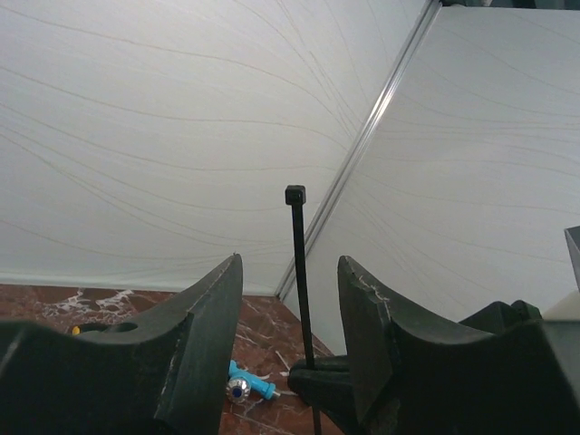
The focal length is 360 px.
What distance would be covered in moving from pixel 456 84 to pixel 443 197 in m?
0.280

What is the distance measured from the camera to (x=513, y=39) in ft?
2.580

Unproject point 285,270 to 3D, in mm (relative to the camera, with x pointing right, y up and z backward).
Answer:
(-16, -157, -1074)

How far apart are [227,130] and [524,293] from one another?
2.204 ft

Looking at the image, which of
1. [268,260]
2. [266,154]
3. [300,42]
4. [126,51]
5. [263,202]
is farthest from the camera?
[268,260]

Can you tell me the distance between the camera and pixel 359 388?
3.98 inches

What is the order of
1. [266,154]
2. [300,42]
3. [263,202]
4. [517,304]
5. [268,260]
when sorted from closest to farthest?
[517,304] < [300,42] < [266,154] < [263,202] < [268,260]

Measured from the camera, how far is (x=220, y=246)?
864 millimetres

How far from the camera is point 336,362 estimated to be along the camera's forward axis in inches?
7.67

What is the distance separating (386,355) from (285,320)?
0.880 m

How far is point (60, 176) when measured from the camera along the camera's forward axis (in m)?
0.577

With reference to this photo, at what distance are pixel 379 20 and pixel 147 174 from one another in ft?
2.111

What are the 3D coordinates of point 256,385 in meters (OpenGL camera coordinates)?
(-0.060, -0.285, -0.602)

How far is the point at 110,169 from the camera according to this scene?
0.619 metres

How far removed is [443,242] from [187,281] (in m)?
0.607

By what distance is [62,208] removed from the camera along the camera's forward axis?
600 millimetres

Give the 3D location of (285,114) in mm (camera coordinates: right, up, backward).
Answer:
(-12, 235, -800)

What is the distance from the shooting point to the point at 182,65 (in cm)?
61.1

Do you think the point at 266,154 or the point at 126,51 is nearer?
the point at 126,51

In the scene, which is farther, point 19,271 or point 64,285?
point 64,285

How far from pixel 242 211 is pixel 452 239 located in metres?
0.489

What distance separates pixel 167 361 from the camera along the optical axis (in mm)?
68

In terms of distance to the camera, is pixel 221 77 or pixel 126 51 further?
pixel 221 77
